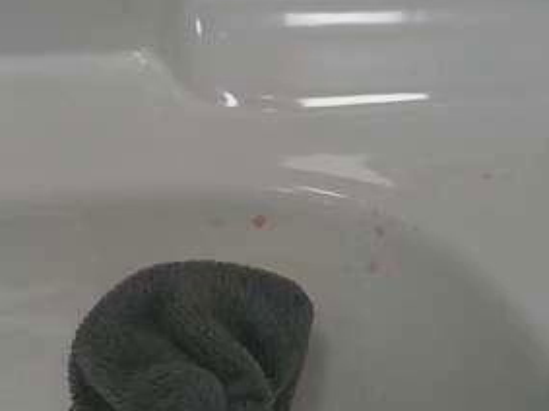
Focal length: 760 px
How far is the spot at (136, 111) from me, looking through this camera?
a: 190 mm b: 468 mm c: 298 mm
c: 298 mm
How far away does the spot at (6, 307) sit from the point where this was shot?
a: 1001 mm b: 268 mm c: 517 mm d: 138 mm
b: 268 mm
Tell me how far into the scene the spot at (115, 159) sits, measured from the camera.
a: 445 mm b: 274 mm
b: 274 mm
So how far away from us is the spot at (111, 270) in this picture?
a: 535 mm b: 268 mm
b: 268 mm
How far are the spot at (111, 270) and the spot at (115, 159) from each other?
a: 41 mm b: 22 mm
a: 41 mm
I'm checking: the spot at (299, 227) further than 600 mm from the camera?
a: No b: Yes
a: No
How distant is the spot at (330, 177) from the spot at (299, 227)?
24 mm
